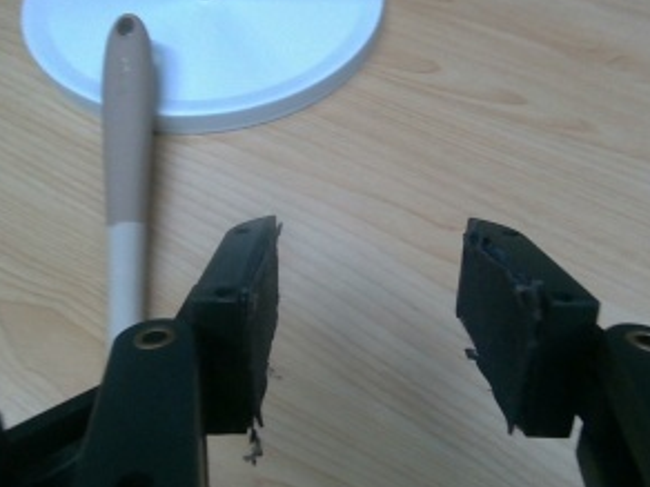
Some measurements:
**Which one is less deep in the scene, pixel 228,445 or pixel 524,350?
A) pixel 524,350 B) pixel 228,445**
A

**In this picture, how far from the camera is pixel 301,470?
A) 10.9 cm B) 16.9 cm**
B

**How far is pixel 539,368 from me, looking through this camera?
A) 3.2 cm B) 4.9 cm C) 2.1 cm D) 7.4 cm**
D

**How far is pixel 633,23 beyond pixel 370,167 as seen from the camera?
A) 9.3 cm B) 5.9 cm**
B

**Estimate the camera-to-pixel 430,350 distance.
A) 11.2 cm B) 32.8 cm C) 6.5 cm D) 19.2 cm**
D

